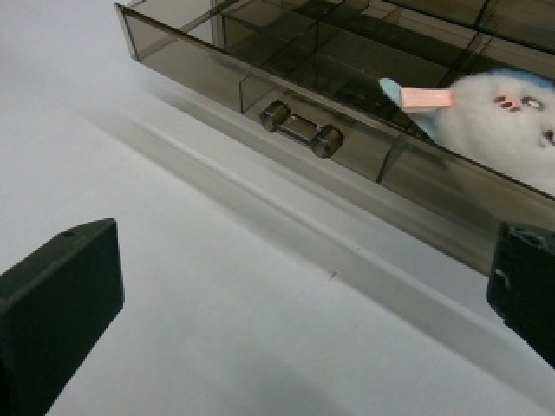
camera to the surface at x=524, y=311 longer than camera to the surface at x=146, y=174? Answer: No.
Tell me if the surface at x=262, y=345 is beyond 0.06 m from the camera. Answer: Yes.
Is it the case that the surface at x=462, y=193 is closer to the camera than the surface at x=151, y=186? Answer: Yes.
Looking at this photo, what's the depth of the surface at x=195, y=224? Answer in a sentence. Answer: It's about 0.177 m away.
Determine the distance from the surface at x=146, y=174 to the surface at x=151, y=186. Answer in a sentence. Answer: That's roughly 0.009 m.
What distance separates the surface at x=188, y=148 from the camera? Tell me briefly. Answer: Close to 0.208 m.
